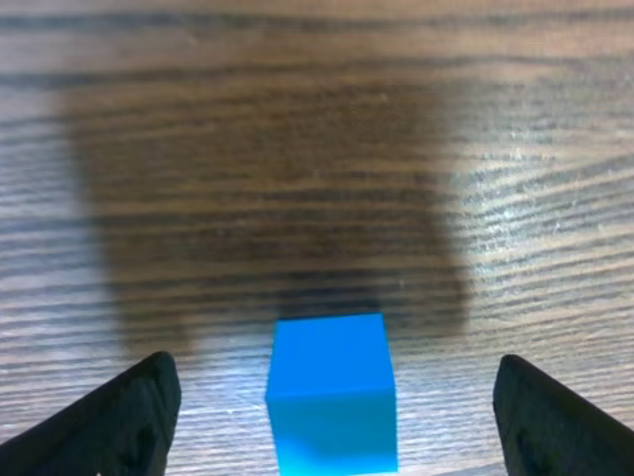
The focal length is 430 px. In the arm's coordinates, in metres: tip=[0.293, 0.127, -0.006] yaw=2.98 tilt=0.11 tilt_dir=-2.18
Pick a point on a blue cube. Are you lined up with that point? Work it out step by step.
Blue cube: pixel (330, 389)
Spot straight below the gripper: (340, 375)
Offset right in the picture: about -0.002 m
Offset up in the picture: about 0.007 m (measured in the arm's xy plane; from this camera angle, the point appears below the landing spot)
Picture right, in the arm's axes = (cos(yaw), sin(yaw)) = (cos(2.98), sin(2.98)) = (-0.987, 0.161)
Picture up, in the arm's axes = (-sin(yaw), cos(yaw)) = (-0.161, -0.987)
Move = offset right * picture right + offset up * picture up = -0.002 * (-0.987, 0.161) + 0.007 * (-0.161, -0.987) = (0.001, -0.007) m
Goal = tip + move = (0.293, 0.127) + (0.001, -0.007) = (0.294, 0.120) m
Distance to move = sqrt(0.001^2 + (-0.007)^2) = 0.007 m
Lined up (within 0.02 m)? 0.007 < 0.02, so yes
